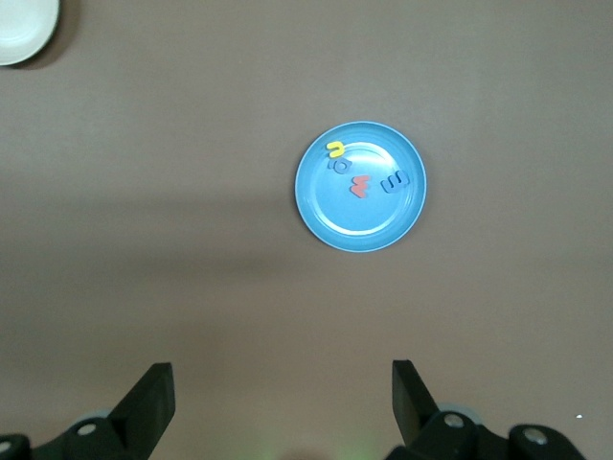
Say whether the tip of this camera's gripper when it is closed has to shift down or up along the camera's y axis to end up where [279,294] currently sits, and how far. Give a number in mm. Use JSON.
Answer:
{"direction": "down", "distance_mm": 45}

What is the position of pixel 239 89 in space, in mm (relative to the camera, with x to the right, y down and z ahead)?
(-103, -212, 552)

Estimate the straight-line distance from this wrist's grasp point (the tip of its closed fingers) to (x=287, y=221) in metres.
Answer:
0.436

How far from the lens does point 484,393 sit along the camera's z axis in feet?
2.136

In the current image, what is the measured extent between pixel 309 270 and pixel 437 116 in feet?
1.015

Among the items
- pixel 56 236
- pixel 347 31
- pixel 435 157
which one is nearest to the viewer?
pixel 347 31

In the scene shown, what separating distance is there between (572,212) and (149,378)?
657 mm

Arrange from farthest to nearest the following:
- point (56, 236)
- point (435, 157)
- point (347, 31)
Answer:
point (56, 236) → point (435, 157) → point (347, 31)

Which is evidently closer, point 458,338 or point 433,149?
point 433,149

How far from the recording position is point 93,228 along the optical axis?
0.601 meters

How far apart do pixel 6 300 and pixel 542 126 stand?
91.7 centimetres

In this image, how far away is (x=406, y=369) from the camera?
136 millimetres

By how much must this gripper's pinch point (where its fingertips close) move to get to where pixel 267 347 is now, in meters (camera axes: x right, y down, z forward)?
(-0.060, 0.140, 0.477)

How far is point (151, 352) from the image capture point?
2.121ft

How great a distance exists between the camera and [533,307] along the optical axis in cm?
61.5

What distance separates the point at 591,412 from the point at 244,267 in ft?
2.182

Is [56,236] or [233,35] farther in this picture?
[56,236]

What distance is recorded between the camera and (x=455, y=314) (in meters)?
0.621

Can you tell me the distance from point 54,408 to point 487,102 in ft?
2.971

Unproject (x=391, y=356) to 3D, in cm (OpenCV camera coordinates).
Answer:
(14.3, 21.7, 63.9)

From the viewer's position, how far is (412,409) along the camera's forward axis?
120mm

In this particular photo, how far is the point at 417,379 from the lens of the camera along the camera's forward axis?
130 millimetres

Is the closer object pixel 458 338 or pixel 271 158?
pixel 271 158

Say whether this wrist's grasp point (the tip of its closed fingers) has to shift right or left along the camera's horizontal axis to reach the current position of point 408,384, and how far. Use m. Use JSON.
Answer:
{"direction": "right", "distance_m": 0.045}

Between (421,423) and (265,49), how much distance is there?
545 mm

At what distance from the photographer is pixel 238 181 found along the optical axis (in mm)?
581

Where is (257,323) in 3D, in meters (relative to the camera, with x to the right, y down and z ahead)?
(-0.088, 0.156, 0.631)
